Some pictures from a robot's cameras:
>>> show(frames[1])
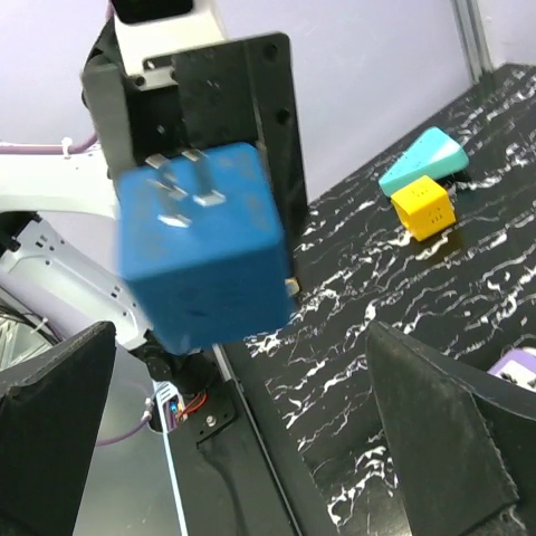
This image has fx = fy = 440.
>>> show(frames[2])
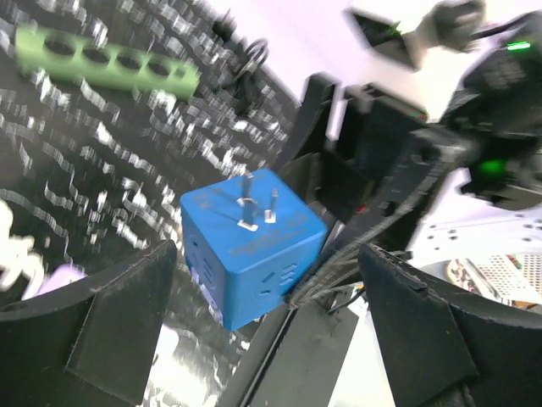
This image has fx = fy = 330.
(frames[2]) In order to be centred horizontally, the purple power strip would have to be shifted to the right.
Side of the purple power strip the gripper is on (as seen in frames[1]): left
